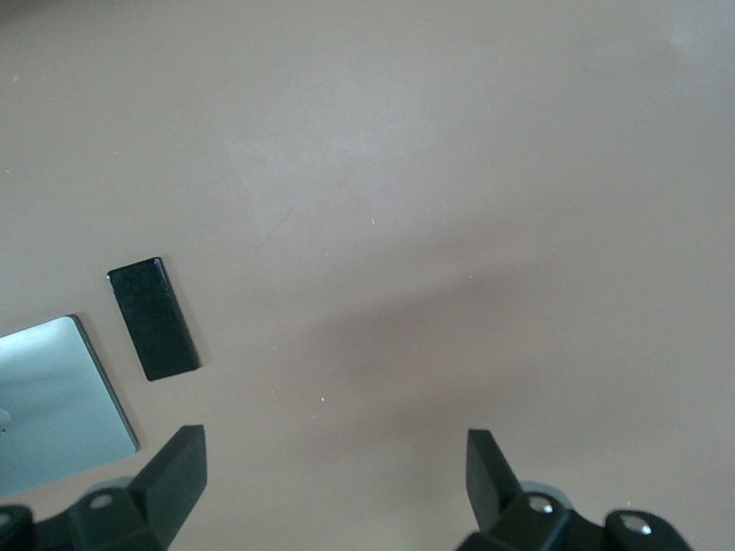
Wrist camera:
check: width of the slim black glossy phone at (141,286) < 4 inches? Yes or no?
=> yes
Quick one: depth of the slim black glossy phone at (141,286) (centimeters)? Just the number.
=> 57.6
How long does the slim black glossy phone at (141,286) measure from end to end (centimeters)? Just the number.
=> 15.6
